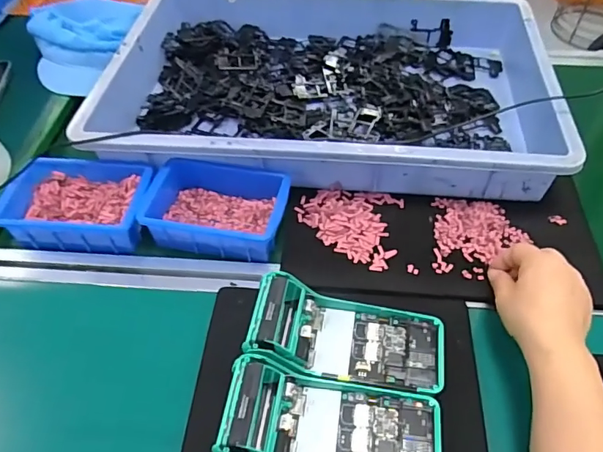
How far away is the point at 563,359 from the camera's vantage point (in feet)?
1.153

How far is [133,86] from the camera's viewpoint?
63.8cm

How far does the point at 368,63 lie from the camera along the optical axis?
67.1 cm

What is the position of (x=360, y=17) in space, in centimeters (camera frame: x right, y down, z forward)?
(9.1, -31.7, 71.5)

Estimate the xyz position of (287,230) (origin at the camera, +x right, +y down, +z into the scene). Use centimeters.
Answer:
(-1.5, 0.5, 52.3)

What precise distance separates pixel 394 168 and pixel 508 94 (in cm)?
24.2

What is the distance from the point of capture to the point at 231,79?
0.669 meters

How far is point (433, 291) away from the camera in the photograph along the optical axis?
1.525 feet

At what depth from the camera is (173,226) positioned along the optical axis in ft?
1.647

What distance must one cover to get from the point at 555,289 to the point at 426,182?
0.192 m

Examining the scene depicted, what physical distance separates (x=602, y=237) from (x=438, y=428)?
87.1 centimetres

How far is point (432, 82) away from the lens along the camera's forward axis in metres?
0.669

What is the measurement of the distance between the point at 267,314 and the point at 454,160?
25.1cm

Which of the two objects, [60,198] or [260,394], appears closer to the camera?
[260,394]

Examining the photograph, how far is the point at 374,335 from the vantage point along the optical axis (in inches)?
16.75

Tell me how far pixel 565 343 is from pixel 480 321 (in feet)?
0.320

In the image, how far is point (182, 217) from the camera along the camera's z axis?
1.741 ft

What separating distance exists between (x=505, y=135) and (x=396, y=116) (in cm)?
14.2

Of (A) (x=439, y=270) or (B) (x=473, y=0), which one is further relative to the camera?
(B) (x=473, y=0)

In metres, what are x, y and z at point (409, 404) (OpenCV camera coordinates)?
(0.091, 0.151, 0.386)

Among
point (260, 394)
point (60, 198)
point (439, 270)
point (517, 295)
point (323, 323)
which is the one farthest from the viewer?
point (60, 198)

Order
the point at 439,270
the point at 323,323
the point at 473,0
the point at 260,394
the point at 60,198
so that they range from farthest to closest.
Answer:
the point at 473,0
the point at 60,198
the point at 439,270
the point at 323,323
the point at 260,394

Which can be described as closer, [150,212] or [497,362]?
[497,362]
